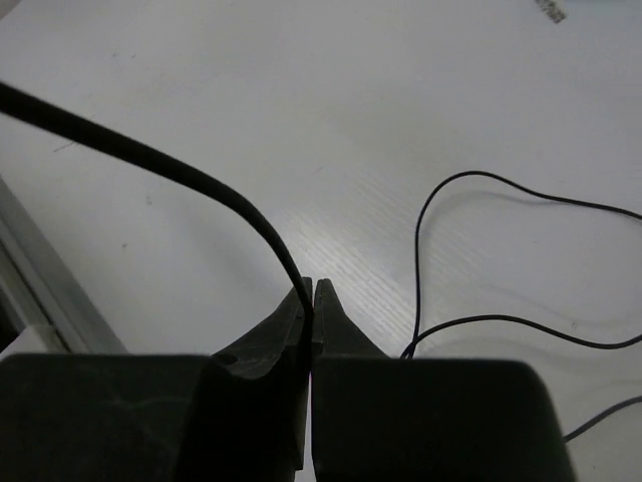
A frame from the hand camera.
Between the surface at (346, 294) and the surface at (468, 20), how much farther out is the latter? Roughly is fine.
Around 5 cm deeper.
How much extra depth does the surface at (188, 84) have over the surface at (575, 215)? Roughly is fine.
Estimated 13 cm.
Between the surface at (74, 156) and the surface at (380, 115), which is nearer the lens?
The surface at (380, 115) is closer.
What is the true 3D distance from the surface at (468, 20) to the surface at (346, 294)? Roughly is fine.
About 23 cm, straight-line.
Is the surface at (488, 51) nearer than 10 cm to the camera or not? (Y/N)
N.
